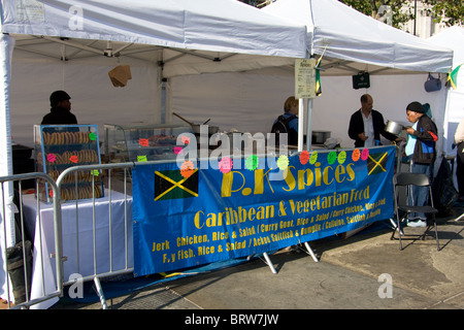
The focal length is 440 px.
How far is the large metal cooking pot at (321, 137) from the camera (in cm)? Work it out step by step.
Endpoints: (312, 137), (330, 137)
Real size ≈ 35.4 cm
Apparent size = 330 - 312 = 18 px
Distance = focal length × real size / apparent size = 440 × 35.4 / 18 = 865.3 cm
